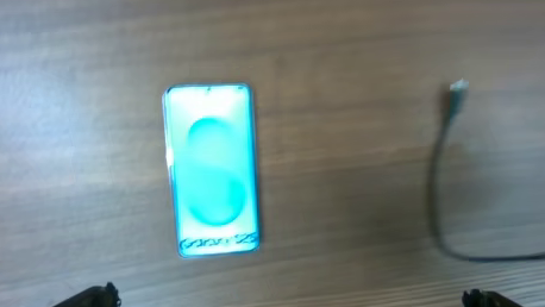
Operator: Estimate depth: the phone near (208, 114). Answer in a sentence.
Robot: The camera is 32.2 centimeters from the phone near (208, 114).
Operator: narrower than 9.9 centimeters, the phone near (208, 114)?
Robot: yes
